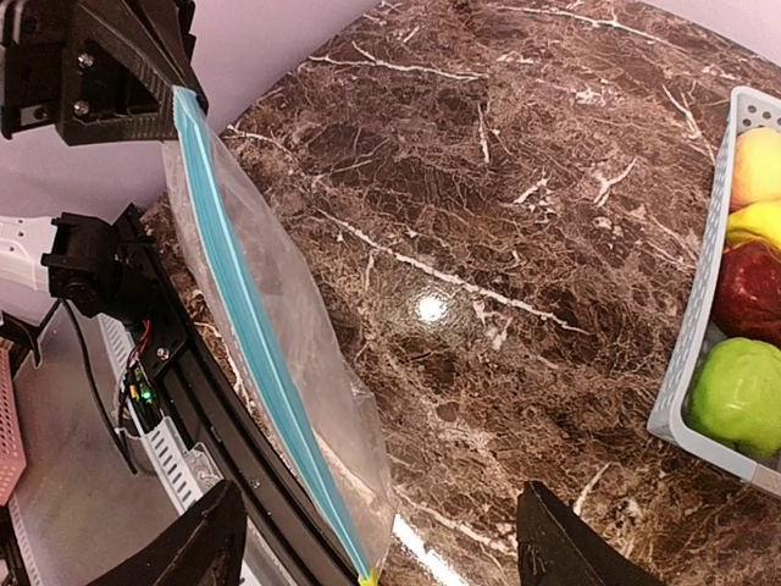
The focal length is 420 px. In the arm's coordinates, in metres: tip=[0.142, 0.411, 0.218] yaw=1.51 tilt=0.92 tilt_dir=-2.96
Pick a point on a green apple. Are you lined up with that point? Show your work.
Green apple: at (734, 409)
Going straight down, the gripper lands at: (472, 484)
Error right in the picture ≈ 0.165 m
Error up in the picture ≈ 0.020 m
Picture right, in the arm's axes = (cos(yaw), sin(yaw)) = (cos(1.51), sin(1.51)) = (0.061, 0.998)
Picture up, in the arm's axes = (-sin(yaw), cos(yaw)) = (-0.998, 0.061)
Move = error right × picture right + error up × picture up = 0.165 × (0.061, 0.998) + 0.020 × (-0.998, 0.061) = (-0.010, 0.166) m
Target = tip + move = (0.142, 0.411) + (-0.010, 0.166) = (0.132, 0.577) m
Distance to move = √((-0.010)² + 0.166²) = 0.166 m
Lined up (within 0.02 m)? 0.166 ≥ 0.02, so no
